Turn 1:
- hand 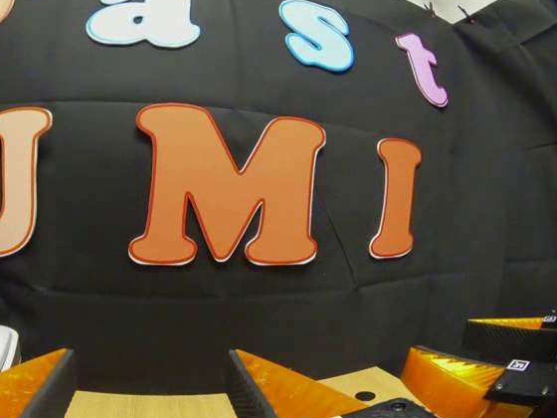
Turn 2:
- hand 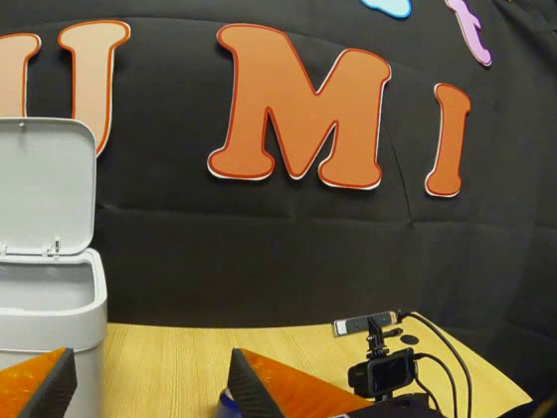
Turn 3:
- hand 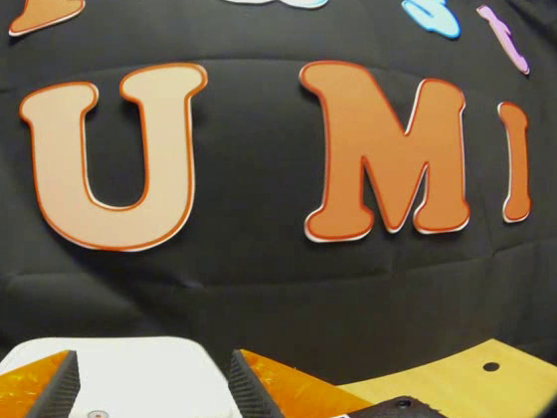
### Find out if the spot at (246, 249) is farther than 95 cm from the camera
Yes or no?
No.

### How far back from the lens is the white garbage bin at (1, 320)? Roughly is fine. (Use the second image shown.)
18 cm from the camera.

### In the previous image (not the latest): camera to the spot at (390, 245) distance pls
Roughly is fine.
The spot at (390, 245) sits about 75 cm away.

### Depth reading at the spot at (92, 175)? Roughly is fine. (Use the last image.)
Close to 42 cm.

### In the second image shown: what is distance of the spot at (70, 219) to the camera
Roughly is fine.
Around 38 cm.

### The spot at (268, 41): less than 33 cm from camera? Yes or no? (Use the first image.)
No.

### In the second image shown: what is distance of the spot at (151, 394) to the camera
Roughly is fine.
That's 45 cm.

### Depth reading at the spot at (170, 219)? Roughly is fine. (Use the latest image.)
45 cm or so.

